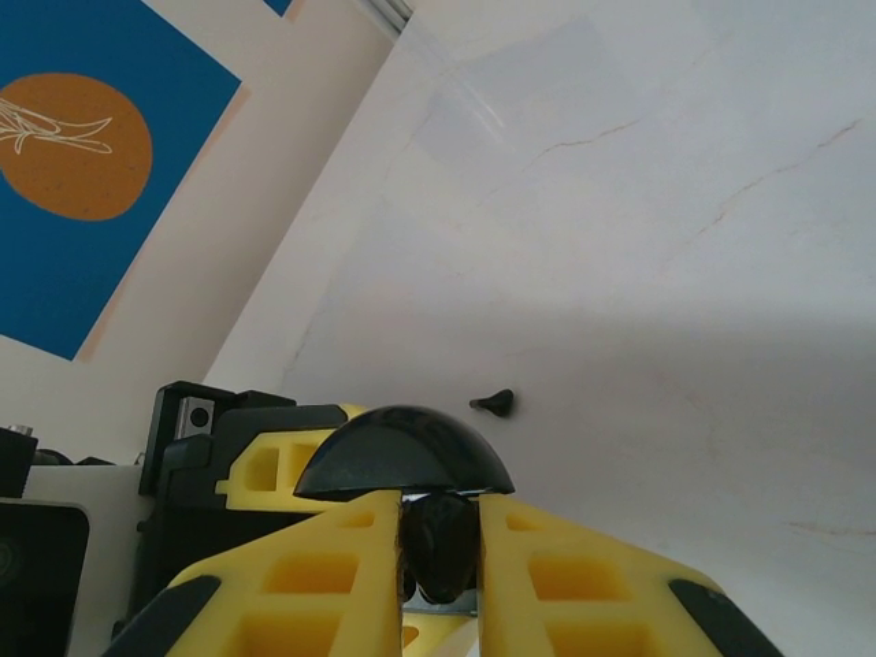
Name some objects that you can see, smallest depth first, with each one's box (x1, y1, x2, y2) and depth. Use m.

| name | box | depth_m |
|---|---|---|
| small black plastic piece | [398, 493, 480, 605] | 0.083 |
| small black plastic piece | [469, 389, 515, 419] | 0.304 |
| blue poster | [0, 0, 240, 359] | 0.622 |

